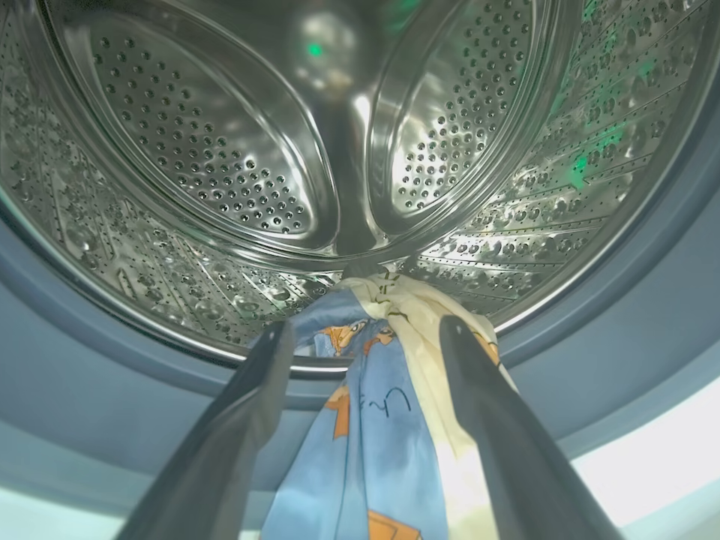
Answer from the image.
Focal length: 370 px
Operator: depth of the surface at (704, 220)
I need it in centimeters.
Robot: It's roughly 14.3 cm from the lens.
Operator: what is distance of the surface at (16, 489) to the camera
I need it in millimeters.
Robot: Somewhere near 112 mm.
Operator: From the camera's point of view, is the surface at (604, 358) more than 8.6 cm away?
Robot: yes
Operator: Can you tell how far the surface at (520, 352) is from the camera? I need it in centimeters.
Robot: That's 20.4 cm.
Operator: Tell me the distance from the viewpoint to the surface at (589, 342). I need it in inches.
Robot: It's 7.1 in away.
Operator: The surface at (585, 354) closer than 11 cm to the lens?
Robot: no
